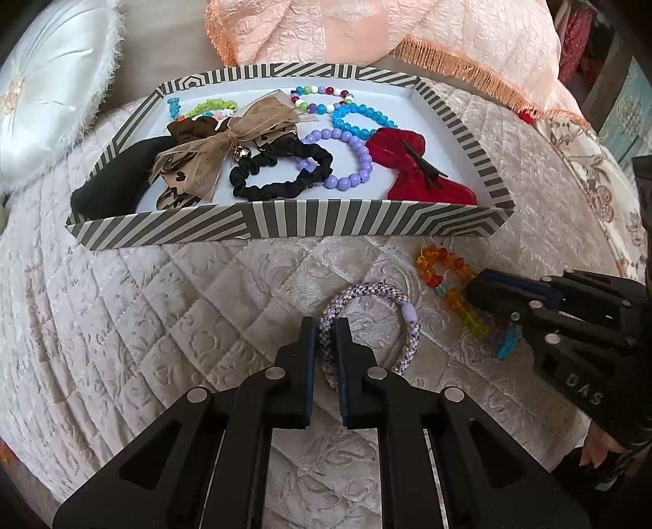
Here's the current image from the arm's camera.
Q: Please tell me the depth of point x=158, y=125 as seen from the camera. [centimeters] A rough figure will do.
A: The depth is 21 centimeters.
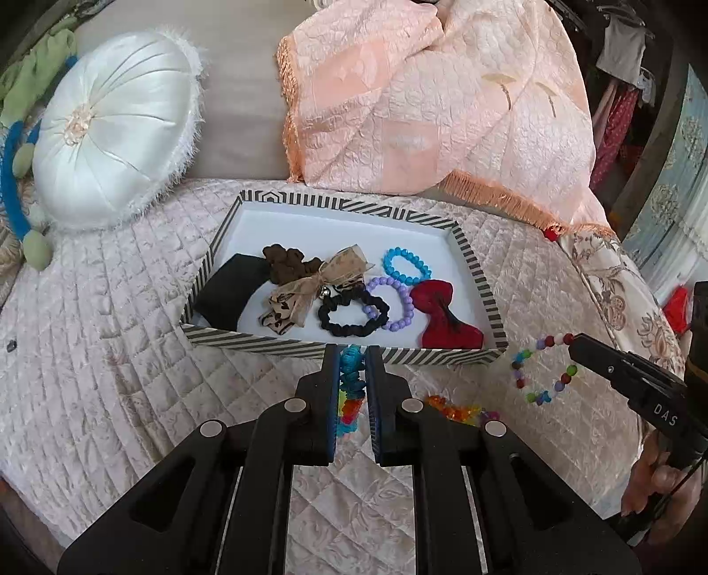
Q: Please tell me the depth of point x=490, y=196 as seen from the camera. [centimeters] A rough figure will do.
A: The depth is 50 centimeters.
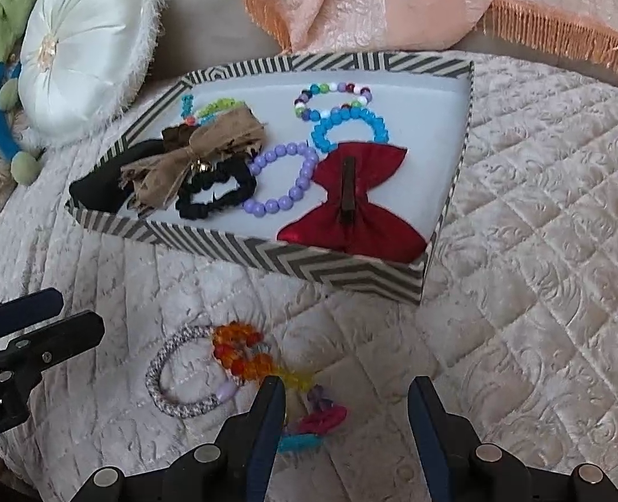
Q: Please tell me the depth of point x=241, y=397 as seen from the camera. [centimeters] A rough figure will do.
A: The depth is 16 centimeters.
